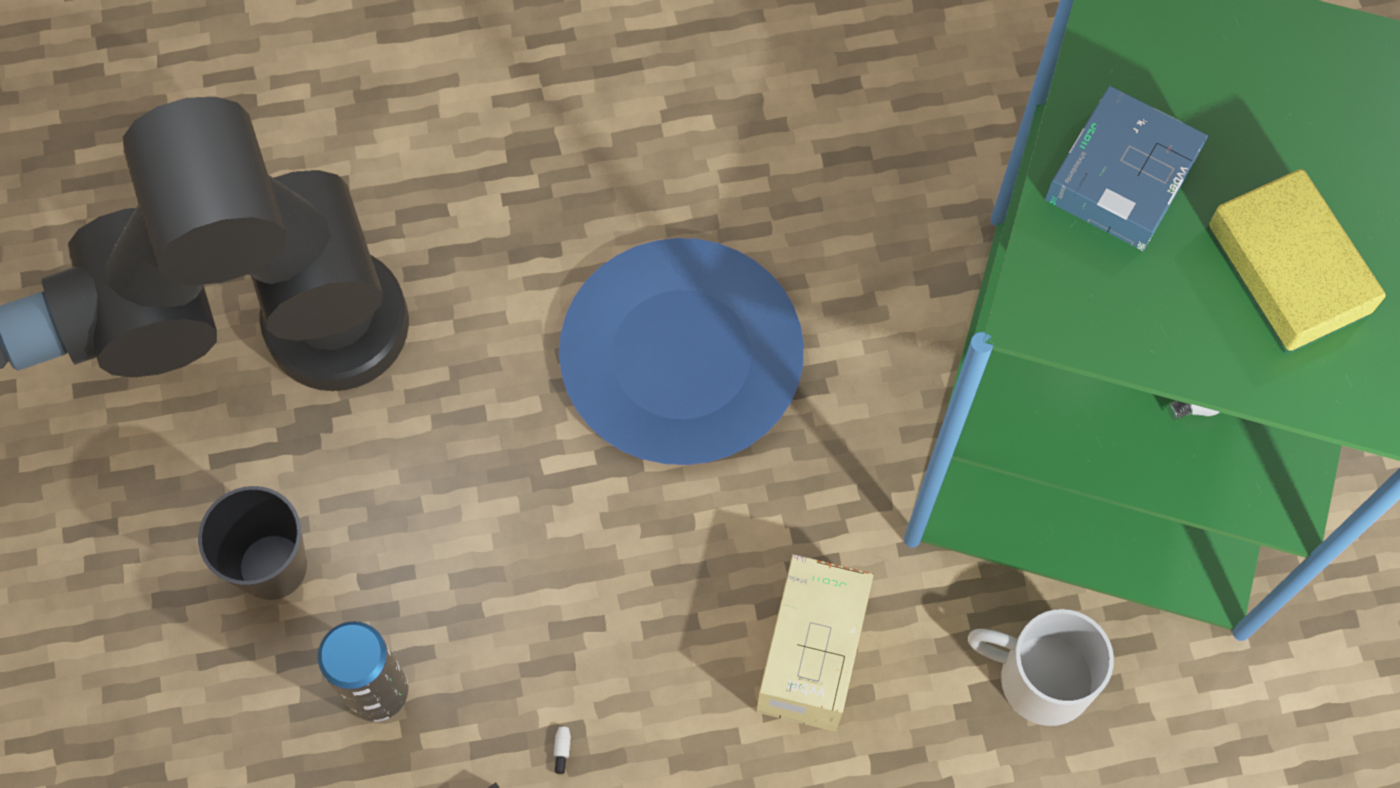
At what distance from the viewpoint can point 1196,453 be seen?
1.488 m

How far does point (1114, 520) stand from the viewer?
169.8 cm

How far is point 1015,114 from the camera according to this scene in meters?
1.845

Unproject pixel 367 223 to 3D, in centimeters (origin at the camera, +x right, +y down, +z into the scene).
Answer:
(-30.1, -15.4, 180.3)

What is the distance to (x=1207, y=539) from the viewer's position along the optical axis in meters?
1.692

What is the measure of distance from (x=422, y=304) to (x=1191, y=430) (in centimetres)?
68.6

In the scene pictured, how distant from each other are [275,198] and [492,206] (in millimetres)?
355

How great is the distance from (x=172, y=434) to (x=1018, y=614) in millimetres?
745

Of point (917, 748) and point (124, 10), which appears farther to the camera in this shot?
point (124, 10)

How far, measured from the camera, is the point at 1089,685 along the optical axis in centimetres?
165.1

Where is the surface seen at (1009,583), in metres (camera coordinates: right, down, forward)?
(0.262, 0.161, 1.686)

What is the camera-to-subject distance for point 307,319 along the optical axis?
1.613 metres

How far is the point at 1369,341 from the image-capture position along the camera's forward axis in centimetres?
128.5

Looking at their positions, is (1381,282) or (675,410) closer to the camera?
(1381,282)

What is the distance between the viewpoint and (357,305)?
1.622 m

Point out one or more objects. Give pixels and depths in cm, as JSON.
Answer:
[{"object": "box", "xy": [814, 643], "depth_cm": 158.7}, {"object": "can", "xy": [363, 671], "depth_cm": 152.1}]

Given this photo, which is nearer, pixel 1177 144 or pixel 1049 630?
pixel 1177 144

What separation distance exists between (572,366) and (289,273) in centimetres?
28.3
